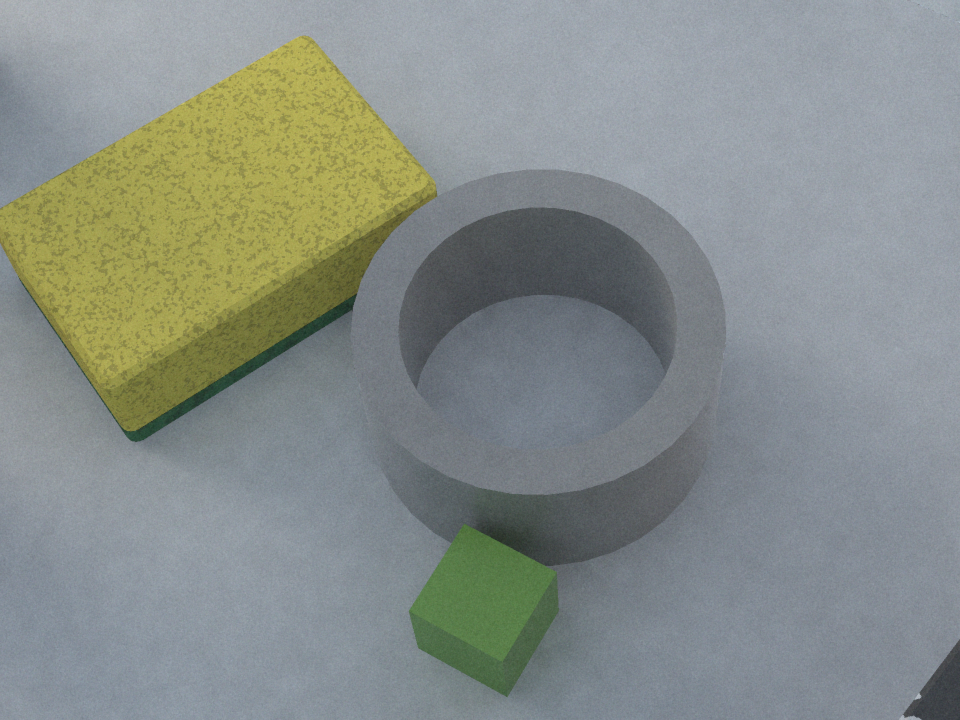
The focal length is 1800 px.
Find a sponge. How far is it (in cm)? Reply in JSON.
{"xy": [214, 234], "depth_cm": 52.3}
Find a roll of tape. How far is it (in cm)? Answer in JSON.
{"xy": [531, 256], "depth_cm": 53.0}
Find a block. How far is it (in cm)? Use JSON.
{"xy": [485, 609], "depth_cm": 47.1}
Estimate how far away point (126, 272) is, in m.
0.519
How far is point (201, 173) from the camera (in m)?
0.534
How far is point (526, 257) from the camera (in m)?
0.530
